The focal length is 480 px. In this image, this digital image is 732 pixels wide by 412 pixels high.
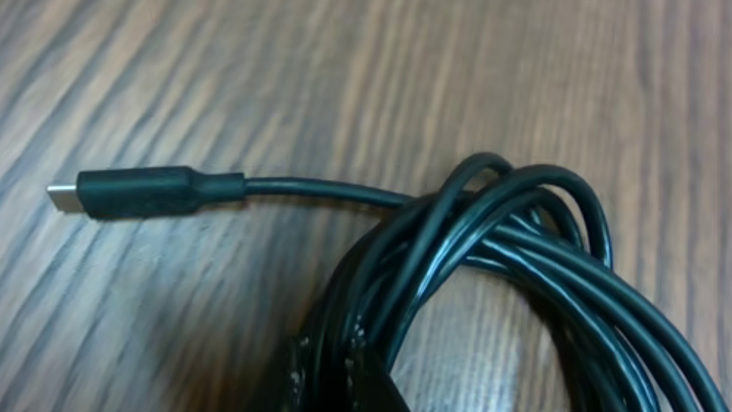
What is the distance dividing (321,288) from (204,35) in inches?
2.80

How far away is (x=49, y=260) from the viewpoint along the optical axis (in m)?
0.100

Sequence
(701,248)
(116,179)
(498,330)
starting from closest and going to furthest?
(116,179), (498,330), (701,248)

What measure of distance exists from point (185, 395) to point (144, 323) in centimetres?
1.8

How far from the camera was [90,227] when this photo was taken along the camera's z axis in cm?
10.4

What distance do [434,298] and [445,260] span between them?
2.0cm

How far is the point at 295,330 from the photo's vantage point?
0.368 ft

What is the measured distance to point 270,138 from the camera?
11.9 cm

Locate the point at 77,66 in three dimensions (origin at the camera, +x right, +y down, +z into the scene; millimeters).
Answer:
(-70, -34, 109)

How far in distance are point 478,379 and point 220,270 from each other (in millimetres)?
69

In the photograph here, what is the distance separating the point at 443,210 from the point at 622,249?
6.7 cm

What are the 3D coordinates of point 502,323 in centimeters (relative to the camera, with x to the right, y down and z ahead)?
(3.5, 3.0, 12.7)

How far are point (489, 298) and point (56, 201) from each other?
10.8 centimetres

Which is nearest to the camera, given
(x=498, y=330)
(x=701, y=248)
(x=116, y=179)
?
(x=116, y=179)

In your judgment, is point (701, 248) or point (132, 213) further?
point (701, 248)

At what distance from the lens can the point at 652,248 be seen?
0.144m

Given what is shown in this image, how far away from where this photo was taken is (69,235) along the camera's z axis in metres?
0.102

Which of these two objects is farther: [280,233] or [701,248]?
[701,248]

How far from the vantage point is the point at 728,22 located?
0.560ft

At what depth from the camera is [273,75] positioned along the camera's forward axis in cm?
12.2

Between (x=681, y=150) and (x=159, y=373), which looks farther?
(x=681, y=150)

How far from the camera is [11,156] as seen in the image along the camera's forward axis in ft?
0.334

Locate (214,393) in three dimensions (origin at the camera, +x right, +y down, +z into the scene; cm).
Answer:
(-3.4, 4.2, 10.5)
